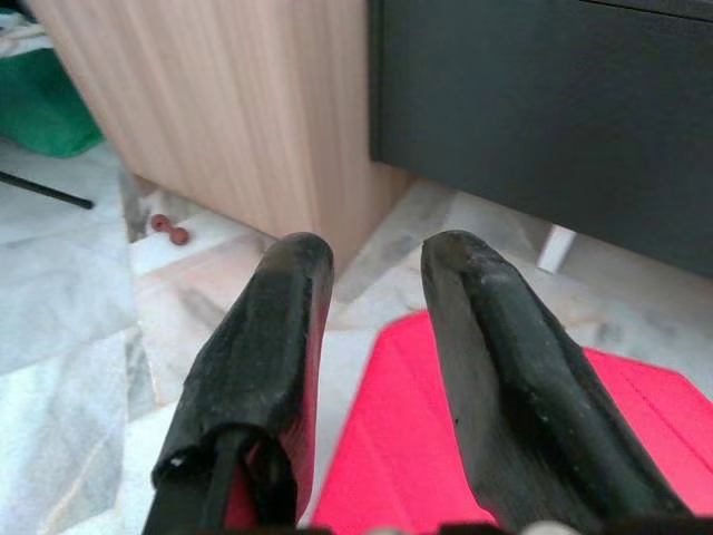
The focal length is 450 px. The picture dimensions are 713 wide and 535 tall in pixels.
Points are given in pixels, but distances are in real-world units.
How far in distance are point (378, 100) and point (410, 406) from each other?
56.3 centimetres

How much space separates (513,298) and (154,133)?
0.94 m

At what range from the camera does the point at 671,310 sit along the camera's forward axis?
0.88 m

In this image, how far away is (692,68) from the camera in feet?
1.62

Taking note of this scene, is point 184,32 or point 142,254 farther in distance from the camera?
point 142,254

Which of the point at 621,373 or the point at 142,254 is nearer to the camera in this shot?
the point at 621,373

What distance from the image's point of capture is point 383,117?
769mm

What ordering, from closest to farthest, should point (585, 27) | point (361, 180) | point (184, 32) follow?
point (585, 27), point (184, 32), point (361, 180)

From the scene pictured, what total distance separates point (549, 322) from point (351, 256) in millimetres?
905

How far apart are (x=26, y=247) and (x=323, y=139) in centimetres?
82.8

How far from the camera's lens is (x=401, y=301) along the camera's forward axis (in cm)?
91.8

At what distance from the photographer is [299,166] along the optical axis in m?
0.71

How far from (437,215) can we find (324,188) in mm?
402

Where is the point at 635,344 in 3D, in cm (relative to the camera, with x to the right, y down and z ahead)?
(53.3, 16.3, 83.8)

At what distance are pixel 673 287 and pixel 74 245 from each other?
1328 millimetres

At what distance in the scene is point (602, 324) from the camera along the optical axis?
2.840ft

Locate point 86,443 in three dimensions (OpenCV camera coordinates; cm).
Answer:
(-45.7, 31.6, 76.4)

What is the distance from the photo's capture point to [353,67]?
26.69 inches

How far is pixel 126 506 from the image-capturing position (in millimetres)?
699

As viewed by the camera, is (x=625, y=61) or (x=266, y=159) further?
(x=266, y=159)

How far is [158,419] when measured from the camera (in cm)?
78.4

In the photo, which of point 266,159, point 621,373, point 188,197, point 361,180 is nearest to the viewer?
point 621,373

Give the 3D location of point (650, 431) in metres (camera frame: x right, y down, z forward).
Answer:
(0.207, 0.121, 0.309)
